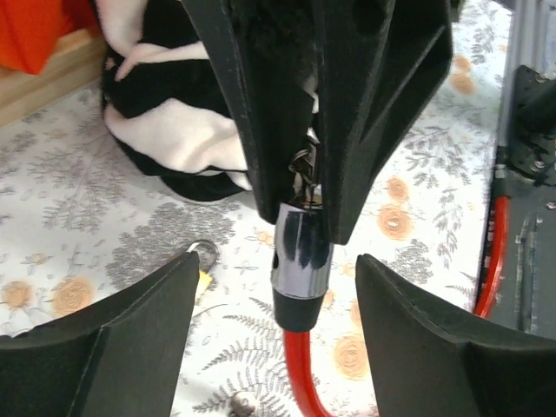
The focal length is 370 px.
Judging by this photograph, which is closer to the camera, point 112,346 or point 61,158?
point 112,346

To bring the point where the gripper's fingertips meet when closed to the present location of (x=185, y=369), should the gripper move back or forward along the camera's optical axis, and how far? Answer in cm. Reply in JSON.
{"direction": "forward", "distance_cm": 14.4}

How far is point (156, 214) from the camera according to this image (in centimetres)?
33.5

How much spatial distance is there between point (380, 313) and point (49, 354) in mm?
86

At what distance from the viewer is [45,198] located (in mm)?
316

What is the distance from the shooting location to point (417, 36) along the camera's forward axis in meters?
0.116

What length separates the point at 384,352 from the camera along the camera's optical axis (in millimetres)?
107

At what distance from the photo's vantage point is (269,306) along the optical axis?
1.081 feet

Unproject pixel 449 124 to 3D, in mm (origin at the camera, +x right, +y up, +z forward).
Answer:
(222, 109, 480)

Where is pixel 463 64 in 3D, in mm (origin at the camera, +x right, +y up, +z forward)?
(269, 208, 536)

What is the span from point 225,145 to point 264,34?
0.191m

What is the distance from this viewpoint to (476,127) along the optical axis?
0.492 metres

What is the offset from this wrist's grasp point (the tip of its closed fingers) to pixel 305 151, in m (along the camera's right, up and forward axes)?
(0.011, 0.043, -0.002)

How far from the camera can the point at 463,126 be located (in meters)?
0.485

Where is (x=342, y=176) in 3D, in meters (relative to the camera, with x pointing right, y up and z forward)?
(0.020, 0.010, 0.117)

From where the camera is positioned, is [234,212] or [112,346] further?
[234,212]

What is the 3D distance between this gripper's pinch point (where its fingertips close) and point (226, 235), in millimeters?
201

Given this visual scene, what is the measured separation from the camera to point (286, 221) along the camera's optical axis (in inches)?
5.49

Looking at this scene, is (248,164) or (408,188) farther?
(408,188)

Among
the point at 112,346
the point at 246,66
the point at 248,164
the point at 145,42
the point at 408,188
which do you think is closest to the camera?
the point at 112,346

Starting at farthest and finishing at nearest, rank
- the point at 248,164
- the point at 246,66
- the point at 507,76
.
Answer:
the point at 507,76 → the point at 248,164 → the point at 246,66

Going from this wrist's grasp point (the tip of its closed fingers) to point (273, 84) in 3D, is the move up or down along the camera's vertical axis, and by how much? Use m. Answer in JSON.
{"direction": "up", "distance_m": 0.062}

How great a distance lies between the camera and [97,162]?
340 millimetres

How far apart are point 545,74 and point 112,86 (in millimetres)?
631

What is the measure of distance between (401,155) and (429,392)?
0.393 meters

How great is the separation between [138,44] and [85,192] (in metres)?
0.134

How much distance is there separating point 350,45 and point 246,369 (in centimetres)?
27.7
